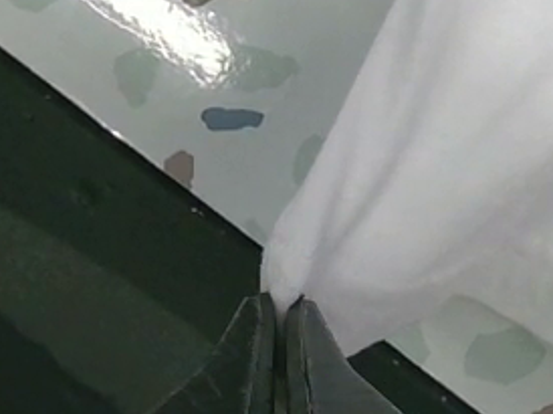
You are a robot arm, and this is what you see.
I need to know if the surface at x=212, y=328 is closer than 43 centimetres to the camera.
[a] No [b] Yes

[b] Yes

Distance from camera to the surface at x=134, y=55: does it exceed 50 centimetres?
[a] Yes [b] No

[b] No

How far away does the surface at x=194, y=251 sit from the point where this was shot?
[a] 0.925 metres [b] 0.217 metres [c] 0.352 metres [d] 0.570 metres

[b] 0.217 metres

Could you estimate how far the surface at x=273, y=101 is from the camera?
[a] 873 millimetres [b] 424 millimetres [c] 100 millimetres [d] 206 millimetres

[d] 206 millimetres

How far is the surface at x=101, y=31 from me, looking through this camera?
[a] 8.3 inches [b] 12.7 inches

[a] 8.3 inches

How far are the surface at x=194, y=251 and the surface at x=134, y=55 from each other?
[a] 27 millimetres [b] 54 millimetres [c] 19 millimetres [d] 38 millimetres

[b] 54 millimetres

